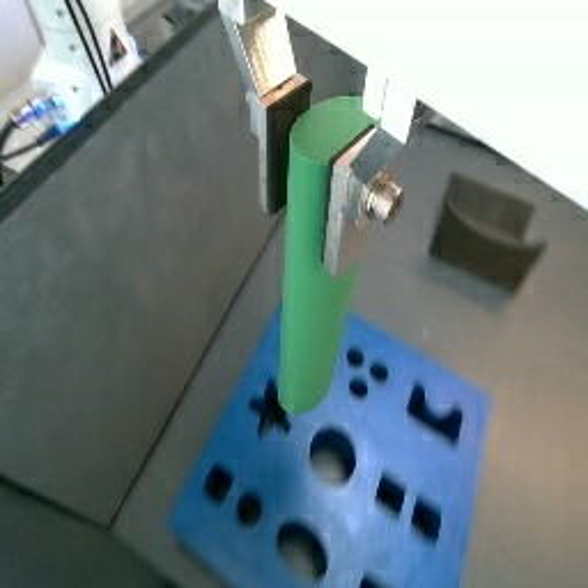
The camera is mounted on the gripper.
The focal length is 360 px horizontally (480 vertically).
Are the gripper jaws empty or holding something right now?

Holding something

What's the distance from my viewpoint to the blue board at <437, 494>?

31.5 cm

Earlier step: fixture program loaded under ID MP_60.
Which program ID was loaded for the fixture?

MP_60

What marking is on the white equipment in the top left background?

It has a small dark triangular label on it.

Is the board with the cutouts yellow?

No, the board with the cutouts is blue.

